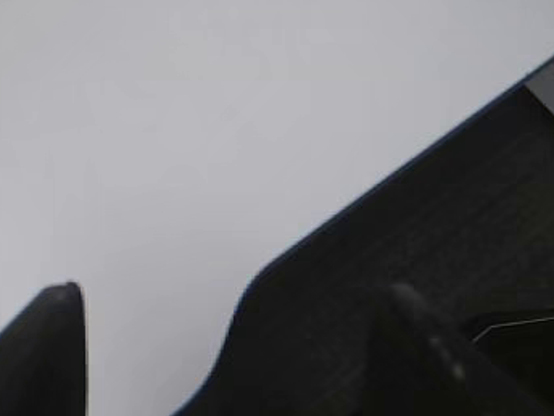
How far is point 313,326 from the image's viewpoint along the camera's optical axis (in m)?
1.006

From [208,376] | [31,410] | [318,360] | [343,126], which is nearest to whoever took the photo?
[31,410]

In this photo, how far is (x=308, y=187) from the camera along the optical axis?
0.344 metres

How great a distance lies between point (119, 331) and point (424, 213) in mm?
784

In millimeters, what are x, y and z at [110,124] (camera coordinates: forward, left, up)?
(346, 74, 37)

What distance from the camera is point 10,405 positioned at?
0.084 m

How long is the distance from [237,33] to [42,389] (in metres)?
0.290

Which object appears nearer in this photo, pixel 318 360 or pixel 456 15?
pixel 456 15

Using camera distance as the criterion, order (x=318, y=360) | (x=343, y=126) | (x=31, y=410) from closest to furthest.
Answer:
(x=31, y=410) < (x=343, y=126) < (x=318, y=360)

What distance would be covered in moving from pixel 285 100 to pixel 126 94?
72mm

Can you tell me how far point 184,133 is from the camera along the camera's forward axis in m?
0.348

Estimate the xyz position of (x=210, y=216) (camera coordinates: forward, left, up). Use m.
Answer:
(0.336, 0.028, -0.004)

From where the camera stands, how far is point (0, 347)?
0.096 metres

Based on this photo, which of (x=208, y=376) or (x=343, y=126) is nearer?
(x=208, y=376)

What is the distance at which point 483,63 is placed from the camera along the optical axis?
37.1 centimetres

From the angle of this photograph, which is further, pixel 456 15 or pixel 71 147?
pixel 456 15

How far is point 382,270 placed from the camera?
1032 millimetres

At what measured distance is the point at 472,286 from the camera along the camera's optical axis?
1.034 meters

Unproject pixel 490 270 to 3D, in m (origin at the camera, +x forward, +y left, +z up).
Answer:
(1.042, -0.266, -0.076)

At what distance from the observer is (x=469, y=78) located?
1.207 feet

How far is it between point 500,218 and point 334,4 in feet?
2.443

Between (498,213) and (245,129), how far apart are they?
77.7 cm

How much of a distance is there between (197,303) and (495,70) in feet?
0.569
